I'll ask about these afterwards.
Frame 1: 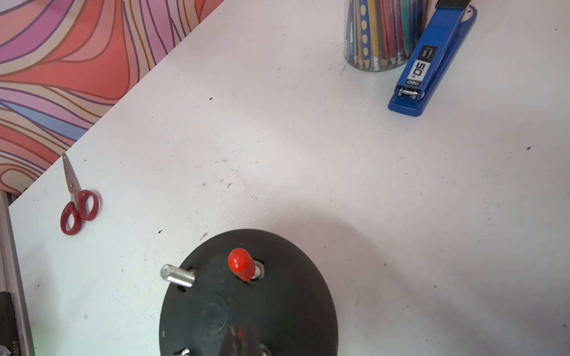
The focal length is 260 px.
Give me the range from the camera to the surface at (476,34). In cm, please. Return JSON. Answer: {"result_cm": 34.0}
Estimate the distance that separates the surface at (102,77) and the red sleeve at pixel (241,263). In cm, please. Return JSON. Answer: {"result_cm": 50.3}
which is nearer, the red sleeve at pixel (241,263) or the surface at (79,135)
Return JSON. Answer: {"result": "red sleeve at pixel (241,263)"}
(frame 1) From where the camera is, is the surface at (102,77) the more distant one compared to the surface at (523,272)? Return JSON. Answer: {"result": true}
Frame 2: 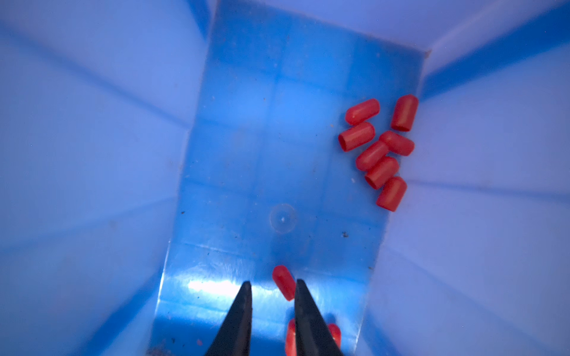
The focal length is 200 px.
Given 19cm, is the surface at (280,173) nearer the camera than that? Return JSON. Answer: {"result": true}
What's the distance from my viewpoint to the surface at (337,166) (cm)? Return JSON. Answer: {"result_cm": 12.1}
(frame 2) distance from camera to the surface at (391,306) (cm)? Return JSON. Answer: {"result_cm": 10.7}
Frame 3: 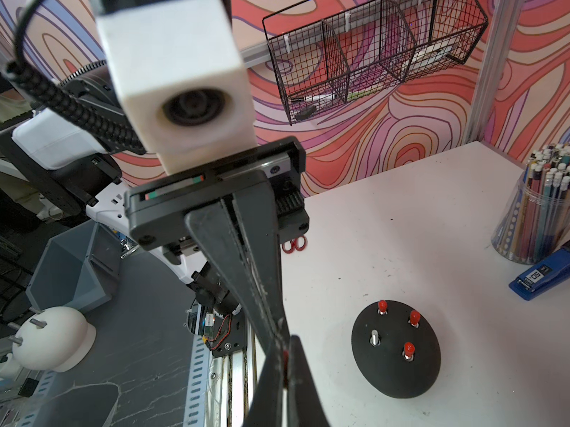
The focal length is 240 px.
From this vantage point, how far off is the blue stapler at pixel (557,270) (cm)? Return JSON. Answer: {"result_cm": 38.3}
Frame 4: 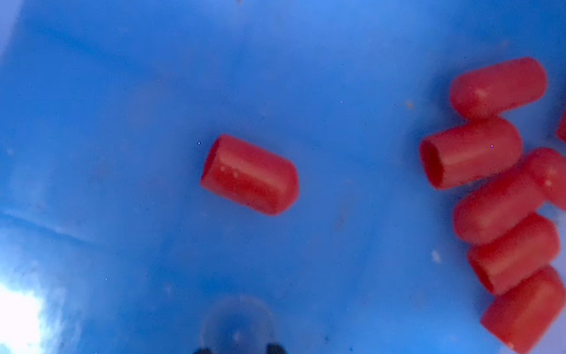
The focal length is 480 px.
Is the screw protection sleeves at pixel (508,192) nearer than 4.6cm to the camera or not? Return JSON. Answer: {"result": false}
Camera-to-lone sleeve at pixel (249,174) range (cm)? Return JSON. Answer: {"result_cm": 9.6}
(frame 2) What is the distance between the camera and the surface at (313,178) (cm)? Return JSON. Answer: {"result_cm": 12.1}
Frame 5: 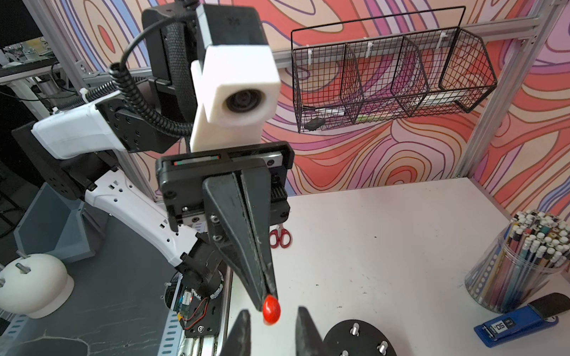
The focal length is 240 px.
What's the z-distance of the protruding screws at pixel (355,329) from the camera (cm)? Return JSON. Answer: {"result_cm": 36.7}
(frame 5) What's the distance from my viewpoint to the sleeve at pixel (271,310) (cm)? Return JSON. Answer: {"result_cm": 12.5}
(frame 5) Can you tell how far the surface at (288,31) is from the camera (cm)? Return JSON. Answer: {"result_cm": 51.9}
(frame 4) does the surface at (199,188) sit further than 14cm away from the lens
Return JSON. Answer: {"result": false}
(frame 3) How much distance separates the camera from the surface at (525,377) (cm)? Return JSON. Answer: {"result_cm": 34.0}
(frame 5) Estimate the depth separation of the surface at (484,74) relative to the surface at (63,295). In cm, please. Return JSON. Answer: {"result_cm": 8.0}
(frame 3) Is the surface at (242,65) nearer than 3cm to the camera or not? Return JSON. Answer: {"result": false}
